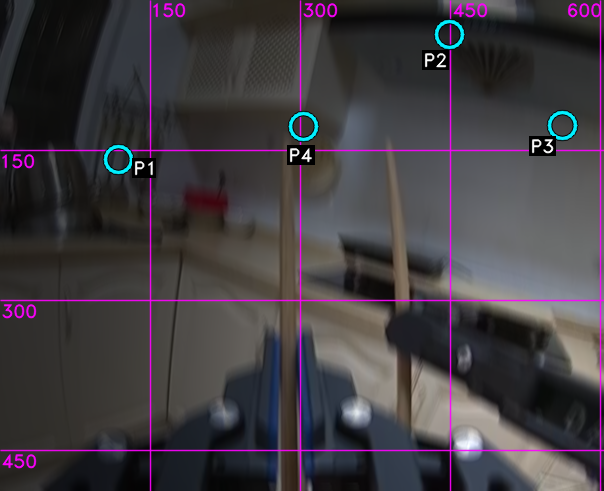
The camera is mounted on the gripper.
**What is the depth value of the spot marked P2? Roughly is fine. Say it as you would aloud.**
Seventy-seven centimetres.

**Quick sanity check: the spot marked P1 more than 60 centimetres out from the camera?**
Yep.

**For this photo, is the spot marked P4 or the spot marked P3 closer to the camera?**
The spot marked P3.

